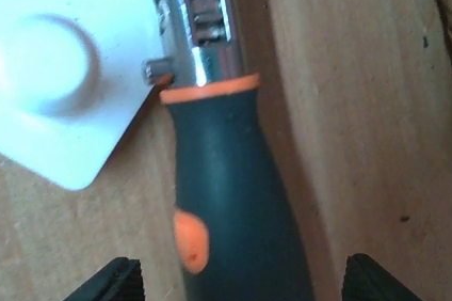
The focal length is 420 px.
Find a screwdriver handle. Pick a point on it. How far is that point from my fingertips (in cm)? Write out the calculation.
Where the fingertips would meet: at (243, 274), depth ≈ 9.6 cm
Screwdriver handle: at (239, 246), depth ≈ 10.4 cm
Ahead = object depth - fingertip depth = 10.4 - 9.6 = 0.8 cm
Right of the fingertips ≈ -0.1 cm
Down from the fingertips ≈ -0.4 cm
Total distance = sqrt(ahead^2 + right^2 + down^2) = sqrt(0.8^2 + (-0.1)^2 + (-0.4)^2) = 0.9 cm
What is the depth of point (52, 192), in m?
0.120
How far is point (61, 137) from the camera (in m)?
0.106
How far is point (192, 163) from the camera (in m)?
0.105
